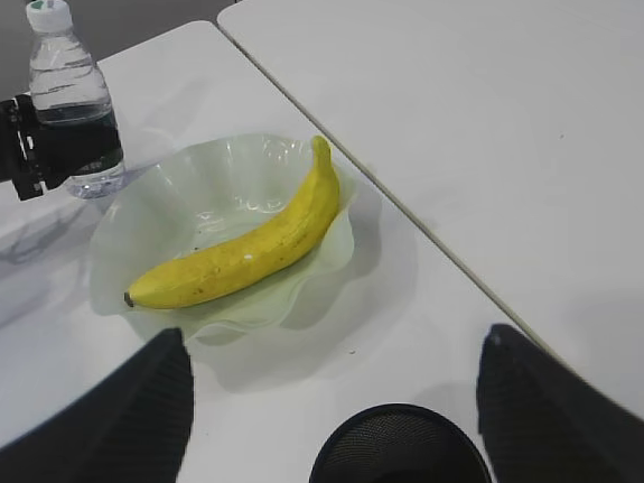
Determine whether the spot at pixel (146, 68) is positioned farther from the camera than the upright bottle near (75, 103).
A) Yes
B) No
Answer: A
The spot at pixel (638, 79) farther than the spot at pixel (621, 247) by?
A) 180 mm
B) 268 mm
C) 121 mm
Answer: C
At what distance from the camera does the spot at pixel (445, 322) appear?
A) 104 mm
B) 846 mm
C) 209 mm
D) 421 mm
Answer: D
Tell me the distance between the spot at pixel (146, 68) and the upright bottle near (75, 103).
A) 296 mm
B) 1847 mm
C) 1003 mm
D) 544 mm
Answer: A
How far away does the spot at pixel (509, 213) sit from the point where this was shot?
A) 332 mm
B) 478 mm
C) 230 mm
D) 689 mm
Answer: B
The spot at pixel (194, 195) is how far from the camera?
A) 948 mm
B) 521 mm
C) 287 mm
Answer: B
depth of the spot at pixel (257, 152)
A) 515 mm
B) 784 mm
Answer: A
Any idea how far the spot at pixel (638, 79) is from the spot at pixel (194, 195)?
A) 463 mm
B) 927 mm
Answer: A
